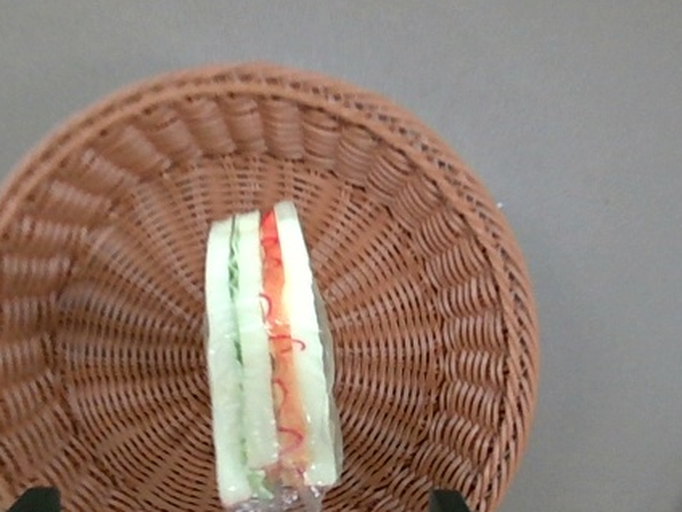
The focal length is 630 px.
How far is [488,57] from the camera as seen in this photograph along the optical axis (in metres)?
0.364

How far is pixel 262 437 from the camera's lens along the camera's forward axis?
236mm

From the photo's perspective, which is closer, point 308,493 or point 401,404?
point 308,493

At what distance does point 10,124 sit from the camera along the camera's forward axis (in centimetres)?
34.4

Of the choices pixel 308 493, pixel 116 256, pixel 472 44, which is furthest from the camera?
pixel 472 44

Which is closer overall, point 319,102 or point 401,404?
point 319,102

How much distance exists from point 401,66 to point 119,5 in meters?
0.160

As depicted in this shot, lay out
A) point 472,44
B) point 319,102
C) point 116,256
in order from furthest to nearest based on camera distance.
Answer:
point 472,44
point 116,256
point 319,102

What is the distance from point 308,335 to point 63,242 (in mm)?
154

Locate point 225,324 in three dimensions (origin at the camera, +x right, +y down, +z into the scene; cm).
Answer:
(-5.1, 3.0, 27.1)

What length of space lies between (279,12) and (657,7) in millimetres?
210

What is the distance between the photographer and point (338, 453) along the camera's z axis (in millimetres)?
269

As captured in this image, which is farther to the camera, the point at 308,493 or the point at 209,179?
the point at 209,179

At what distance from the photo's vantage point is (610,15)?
368 mm

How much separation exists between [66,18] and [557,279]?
0.314 meters

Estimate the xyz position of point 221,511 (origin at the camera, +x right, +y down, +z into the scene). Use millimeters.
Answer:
(-69, 148, 347)

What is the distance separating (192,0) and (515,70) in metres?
0.184

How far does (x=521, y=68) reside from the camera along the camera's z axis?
1.198 ft

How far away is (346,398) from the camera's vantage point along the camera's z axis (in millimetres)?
347

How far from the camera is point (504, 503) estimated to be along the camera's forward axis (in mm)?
372

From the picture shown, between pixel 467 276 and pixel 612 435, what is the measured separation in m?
0.146

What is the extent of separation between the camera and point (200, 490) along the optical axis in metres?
0.344

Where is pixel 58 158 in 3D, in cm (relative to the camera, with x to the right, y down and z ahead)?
(-13.5, -4.6, 29.1)
